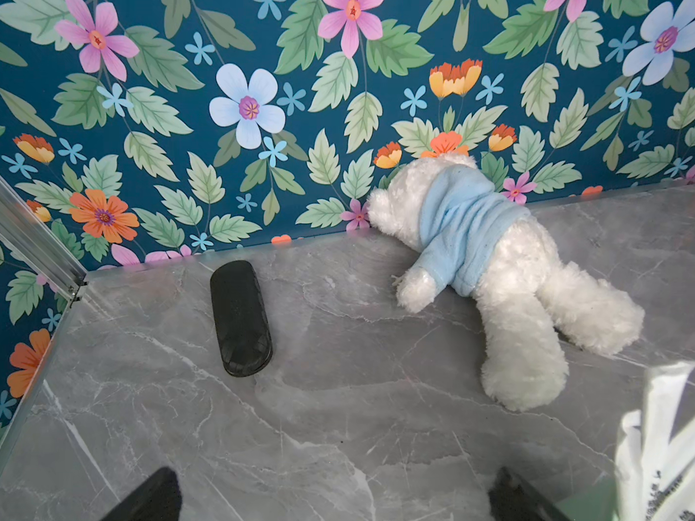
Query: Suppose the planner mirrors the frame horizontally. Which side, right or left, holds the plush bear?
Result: left
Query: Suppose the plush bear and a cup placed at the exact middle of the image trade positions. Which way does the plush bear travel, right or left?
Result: left
